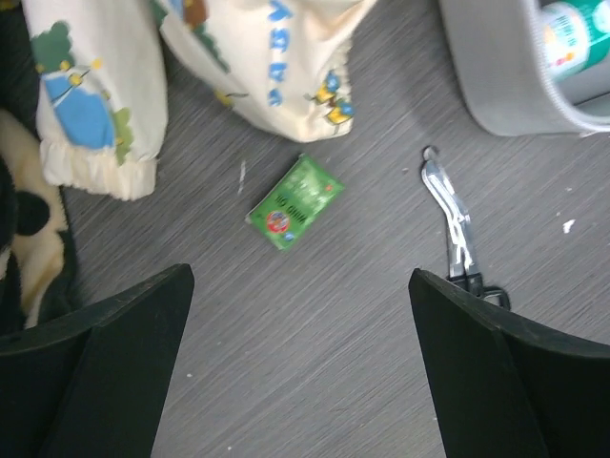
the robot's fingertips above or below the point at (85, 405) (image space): above
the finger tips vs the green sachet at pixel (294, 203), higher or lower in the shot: lower
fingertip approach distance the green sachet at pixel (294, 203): 0.09 meters
